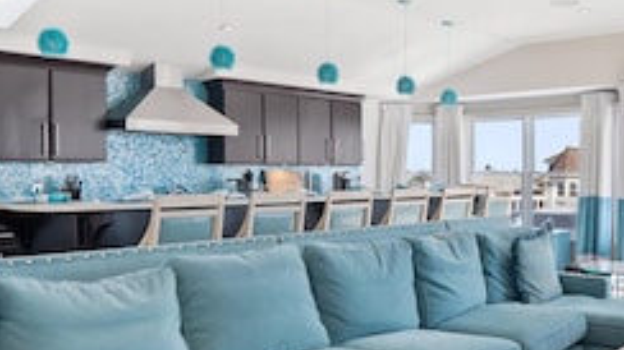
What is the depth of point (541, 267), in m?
3.930
